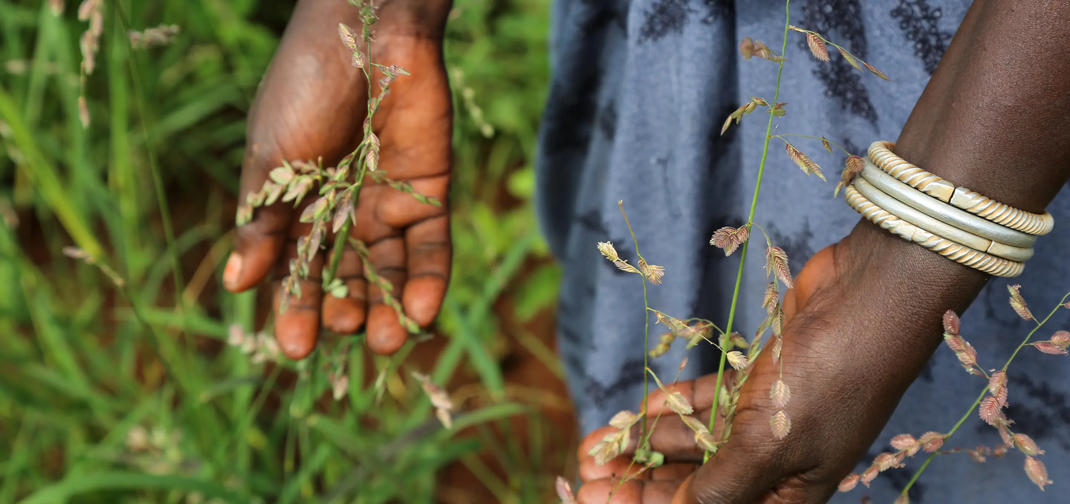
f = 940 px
<question>At what distance from the camera does the stack of bangles appear in millimeters?</question>
<answer>326</answer>
<question>Estimate the real-world distance between the stack of bangles at (945,214) and the spot at (830,221). Measure in millimeters.</question>
<answer>113</answer>
<question>Checking: how far is the twisted metal bangle at (957,193) from my camera right now in millimeters?</question>
<answer>326</answer>
<question>Guess how far the spot at (915,6) is from the lens. Measure in millimeters.</question>
<answer>387</answer>
<question>From the camera, how far is the spot at (924,313) in millimeters?</question>
<answer>338</answer>
<question>Is it more than 900 millimetres from the camera to the spot at (830,221)? Yes or no?</question>
<answer>No.</answer>
